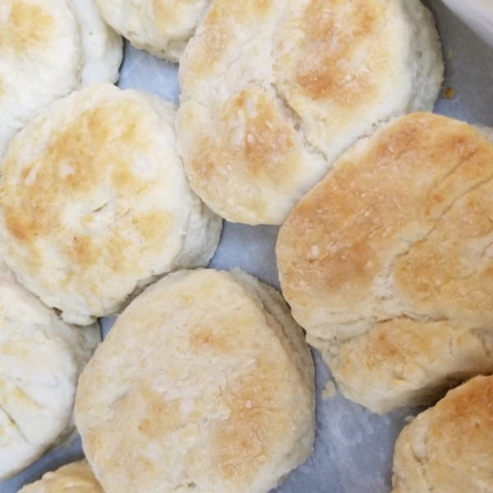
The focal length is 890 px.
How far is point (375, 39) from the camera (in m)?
0.218
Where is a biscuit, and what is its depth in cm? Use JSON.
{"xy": [66, 481], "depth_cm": 26.5}
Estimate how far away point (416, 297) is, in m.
0.211
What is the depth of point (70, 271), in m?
0.267
